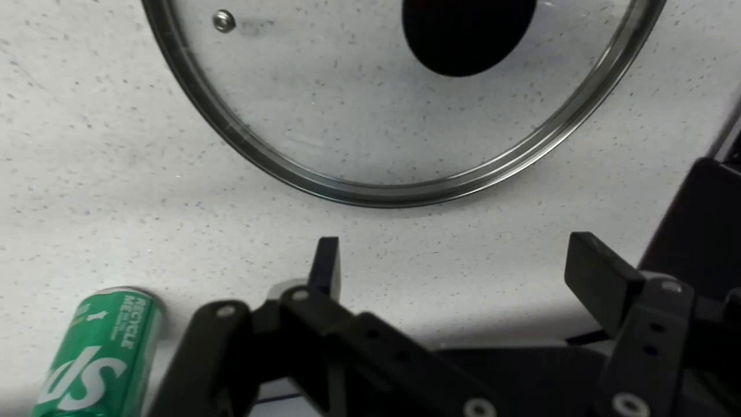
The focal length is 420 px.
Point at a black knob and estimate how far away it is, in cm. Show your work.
Location: (464, 32)
Opposite edges: (406, 38), (521, 38)
Apparent size = 521 - 406 = 115 px
True size ~ 5.1 cm
Depth = focal length * true size / apparent size = 420 * 5.1 / 115 = 18.6 cm
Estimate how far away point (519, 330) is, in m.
0.436
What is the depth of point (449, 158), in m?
0.294
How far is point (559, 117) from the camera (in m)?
0.289
